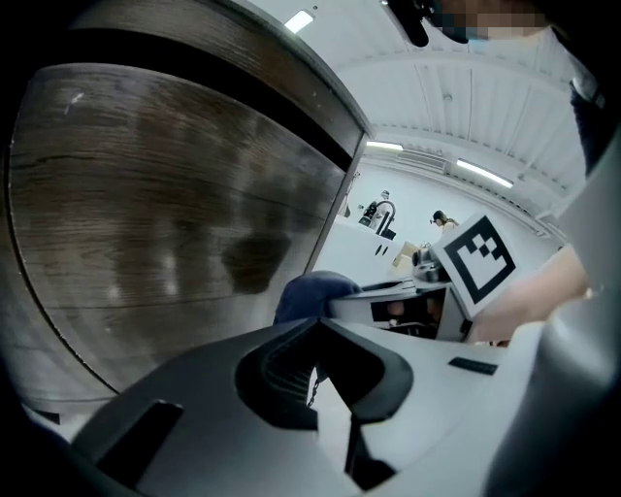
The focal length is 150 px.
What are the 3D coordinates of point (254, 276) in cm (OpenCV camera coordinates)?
(-7.7, 3.7, 18.7)

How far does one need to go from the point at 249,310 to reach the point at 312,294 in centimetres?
12.4

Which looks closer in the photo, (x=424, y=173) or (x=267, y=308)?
(x=267, y=308)

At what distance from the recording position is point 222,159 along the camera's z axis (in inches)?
3.93

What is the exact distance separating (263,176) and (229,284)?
0.432ft

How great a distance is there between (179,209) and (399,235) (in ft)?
14.772

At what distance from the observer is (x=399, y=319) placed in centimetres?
11.8

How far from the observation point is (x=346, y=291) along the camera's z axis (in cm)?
16.3

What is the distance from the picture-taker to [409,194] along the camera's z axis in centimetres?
353.9

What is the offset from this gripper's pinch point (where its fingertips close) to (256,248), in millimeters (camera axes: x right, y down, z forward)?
(-75, -54, 59)

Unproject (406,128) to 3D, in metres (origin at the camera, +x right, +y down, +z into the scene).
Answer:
(1.997, -2.573, 2.299)

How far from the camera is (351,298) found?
140mm

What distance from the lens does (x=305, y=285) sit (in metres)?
0.155

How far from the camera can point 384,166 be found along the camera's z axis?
3.905 metres

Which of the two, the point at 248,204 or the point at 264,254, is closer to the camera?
the point at 248,204

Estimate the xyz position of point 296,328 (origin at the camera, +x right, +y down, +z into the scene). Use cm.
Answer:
(-1.1, 5.2, 8.8)

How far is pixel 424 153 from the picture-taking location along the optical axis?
2646mm

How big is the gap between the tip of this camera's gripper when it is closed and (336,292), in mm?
53

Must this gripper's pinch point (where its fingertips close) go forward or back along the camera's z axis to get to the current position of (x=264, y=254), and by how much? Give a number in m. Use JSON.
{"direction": "forward", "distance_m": 0.072}

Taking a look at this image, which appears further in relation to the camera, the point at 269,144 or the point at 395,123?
the point at 395,123

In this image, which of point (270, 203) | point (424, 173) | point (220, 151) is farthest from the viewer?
point (424, 173)

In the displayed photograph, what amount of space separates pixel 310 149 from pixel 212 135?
0.339ft

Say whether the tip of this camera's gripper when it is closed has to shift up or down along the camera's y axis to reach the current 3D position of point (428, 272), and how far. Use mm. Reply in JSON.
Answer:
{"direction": "up", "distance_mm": 31}

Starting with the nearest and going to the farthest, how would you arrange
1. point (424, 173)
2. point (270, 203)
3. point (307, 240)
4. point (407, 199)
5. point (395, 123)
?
1. point (270, 203)
2. point (307, 240)
3. point (395, 123)
4. point (424, 173)
5. point (407, 199)

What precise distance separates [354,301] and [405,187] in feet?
15.402

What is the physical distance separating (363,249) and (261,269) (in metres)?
0.948

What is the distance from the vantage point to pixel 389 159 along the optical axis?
12.050 feet
